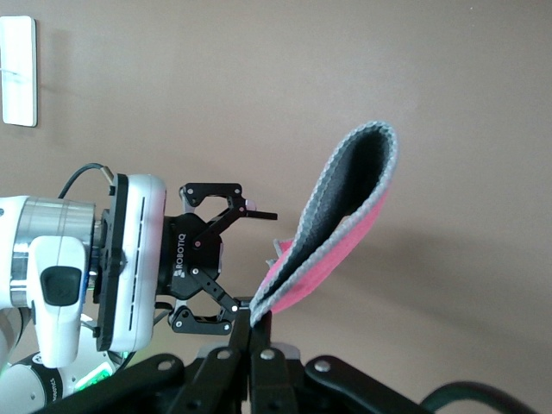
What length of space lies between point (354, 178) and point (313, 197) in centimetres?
2.2

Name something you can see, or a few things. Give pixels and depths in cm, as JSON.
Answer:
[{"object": "towel", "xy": [345, 224], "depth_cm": 15.2}]

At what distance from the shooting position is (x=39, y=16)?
2.456ft

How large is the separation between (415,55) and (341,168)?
42.7 cm

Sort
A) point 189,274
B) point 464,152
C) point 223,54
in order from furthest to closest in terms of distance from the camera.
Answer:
point 223,54, point 464,152, point 189,274

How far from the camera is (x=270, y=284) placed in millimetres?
146

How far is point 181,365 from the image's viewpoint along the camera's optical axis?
0.11 metres

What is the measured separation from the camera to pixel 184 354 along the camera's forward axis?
0.72m

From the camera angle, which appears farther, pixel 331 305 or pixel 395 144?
pixel 331 305

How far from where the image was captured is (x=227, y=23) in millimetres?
589

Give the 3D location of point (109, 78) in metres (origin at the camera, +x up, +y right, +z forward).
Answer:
(0.273, -0.354, 0.697)

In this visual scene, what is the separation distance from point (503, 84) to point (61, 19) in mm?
865

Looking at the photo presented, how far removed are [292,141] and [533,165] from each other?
351mm

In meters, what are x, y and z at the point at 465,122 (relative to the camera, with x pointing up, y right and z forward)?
(0.124, 0.269, 0.477)

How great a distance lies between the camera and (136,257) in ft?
0.98

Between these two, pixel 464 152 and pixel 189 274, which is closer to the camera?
pixel 189 274

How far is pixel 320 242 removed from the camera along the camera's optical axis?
156 millimetres

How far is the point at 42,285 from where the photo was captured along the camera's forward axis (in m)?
0.27
